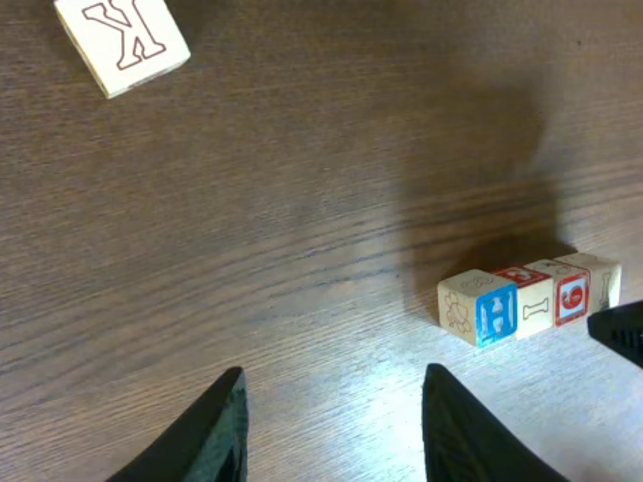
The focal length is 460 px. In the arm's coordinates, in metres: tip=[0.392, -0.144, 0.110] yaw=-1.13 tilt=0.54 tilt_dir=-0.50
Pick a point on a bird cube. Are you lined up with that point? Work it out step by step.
Bird cube: at (476, 296)
Going straight down, the gripper lands at: (216, 265)
Offset right in the picture: about 0.129 m
Offset up in the picture: about -0.022 m
Picture right, in the arm's axes = (cos(yaw), sin(yaw)) = (cos(-1.13), sin(-1.13)) = (0.427, -0.904)
Picture up, in the arm's axes = (-sin(yaw), cos(yaw)) = (0.904, 0.427)
Move = offset right * picture right + offset up * picture up = 0.129 * (0.427, -0.904) + (-0.022) * (0.904, 0.427) = (0.035, -0.126) m
Target = tip + move = (0.392, -0.144) + (0.035, -0.126) = (0.427, -0.270) m
Length of the move = sqrt(0.035^2 + (-0.126)^2) = 0.131 m
Lined up (within 0.02 m)? 0.131 >= 0.02, so no
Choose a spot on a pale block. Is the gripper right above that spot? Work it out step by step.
Pale block: at (533, 283)
Going straight down, the gripper lands at: (216, 265)
Offset right in the picture: about 0.171 m
Offset up in the picture: about -0.020 m
Picture right, in the arm's axes = (cos(yaw), sin(yaw)) = (cos(-1.13), sin(-1.13)) = (0.427, -0.904)
Picture up, in the arm's axes = (-sin(yaw), cos(yaw)) = (0.904, 0.427)
Move = offset right * picture right + offset up * picture up = 0.171 * (0.427, -0.904) + (-0.020) * (0.904, 0.427) = (0.055, -0.163) m
Target = tip + move = (0.392, -0.144) + (0.055, -0.163) = (0.447, -0.307) m
Length of the move = sqrt(0.055^2 + (-0.163)^2) = 0.172 m
Lined up (within 0.02 m)? 0.172 >= 0.02, so no
